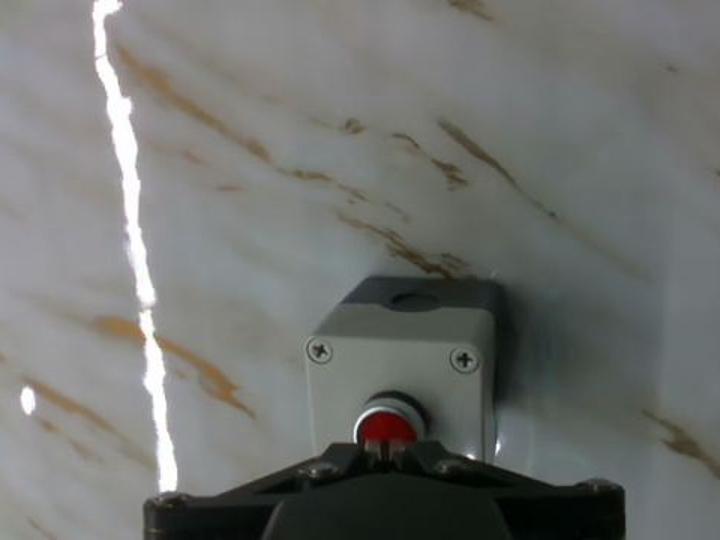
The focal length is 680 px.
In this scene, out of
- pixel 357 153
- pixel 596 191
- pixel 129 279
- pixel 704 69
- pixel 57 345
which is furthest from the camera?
pixel 57 345

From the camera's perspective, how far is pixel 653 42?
0.251 metres

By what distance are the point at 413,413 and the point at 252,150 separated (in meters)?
0.145

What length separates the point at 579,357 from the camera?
0.295 metres

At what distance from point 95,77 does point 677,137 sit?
0.257 metres

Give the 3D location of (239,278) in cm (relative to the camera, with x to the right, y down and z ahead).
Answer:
(-5.9, 0.4, 33.3)

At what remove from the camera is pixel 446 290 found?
0.287m

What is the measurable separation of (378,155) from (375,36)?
4.9 cm

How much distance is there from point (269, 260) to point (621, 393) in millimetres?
172

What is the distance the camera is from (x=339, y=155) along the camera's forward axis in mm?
300

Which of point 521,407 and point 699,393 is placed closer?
point 699,393

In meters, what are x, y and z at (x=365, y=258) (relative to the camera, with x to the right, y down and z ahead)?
(0.002, -0.005, 0.311)

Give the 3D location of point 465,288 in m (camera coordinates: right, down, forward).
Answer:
(0.045, 0.008, 0.288)

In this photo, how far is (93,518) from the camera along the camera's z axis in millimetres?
410

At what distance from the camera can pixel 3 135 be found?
34.7cm

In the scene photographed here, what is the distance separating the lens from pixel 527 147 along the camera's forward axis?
10.84 inches

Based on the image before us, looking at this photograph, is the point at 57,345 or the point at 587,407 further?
the point at 57,345

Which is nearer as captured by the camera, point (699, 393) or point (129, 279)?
point (699, 393)

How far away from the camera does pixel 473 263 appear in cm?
29.6

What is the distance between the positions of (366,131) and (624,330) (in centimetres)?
14.0

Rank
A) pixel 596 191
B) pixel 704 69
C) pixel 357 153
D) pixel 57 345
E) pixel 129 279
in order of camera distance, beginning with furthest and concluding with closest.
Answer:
1. pixel 57 345
2. pixel 129 279
3. pixel 357 153
4. pixel 596 191
5. pixel 704 69

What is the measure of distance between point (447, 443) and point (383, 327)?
4.7 cm

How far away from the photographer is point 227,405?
358 millimetres
